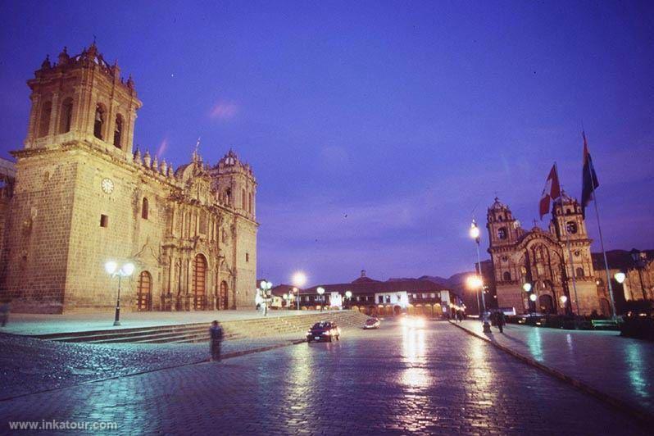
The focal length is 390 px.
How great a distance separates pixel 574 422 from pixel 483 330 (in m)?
19.4

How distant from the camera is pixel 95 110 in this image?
30156 millimetres

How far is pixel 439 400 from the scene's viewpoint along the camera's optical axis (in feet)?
22.7

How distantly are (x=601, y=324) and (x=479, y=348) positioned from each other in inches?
558

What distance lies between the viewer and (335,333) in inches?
881

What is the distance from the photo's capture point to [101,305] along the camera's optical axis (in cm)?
2714

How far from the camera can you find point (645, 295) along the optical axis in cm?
6109

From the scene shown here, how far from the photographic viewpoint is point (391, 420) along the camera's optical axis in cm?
565

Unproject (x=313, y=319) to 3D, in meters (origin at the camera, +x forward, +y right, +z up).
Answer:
(34.78, -1.22, -9.13)

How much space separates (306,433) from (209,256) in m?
39.2

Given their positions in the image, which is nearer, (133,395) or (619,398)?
(619,398)

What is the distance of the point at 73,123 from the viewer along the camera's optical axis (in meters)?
28.6

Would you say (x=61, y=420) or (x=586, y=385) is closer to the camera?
(x=61, y=420)

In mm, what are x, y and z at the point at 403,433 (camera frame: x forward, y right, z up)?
(5043, 1002, -2825)

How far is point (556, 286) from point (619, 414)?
6460cm

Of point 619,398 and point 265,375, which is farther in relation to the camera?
point 265,375

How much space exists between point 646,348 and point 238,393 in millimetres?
13646

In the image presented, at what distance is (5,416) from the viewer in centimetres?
611

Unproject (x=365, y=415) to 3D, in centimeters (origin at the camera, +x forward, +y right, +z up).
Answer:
(593, 60, -304)

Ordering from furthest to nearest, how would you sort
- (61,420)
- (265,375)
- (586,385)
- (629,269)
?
(629,269), (265,375), (586,385), (61,420)

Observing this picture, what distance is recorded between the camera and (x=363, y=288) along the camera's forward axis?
79.4 m

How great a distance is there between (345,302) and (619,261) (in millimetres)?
50026

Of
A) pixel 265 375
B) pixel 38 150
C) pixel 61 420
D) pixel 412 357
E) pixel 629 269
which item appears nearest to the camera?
pixel 61 420
